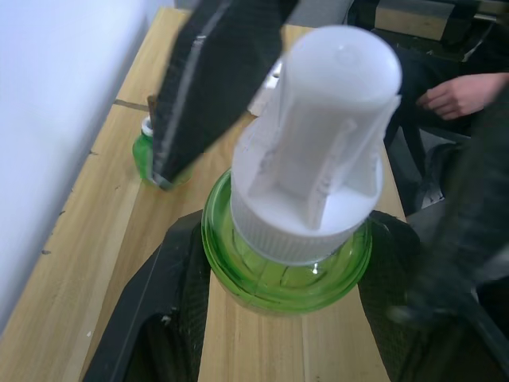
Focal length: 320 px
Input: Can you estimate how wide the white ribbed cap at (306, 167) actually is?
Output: Roughly 0.025 m.
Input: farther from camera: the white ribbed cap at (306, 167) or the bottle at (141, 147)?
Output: I'd go with the bottle.
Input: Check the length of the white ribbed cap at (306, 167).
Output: It's about 0.045 m long.
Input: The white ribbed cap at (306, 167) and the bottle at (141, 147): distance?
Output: 0.237 m or so.
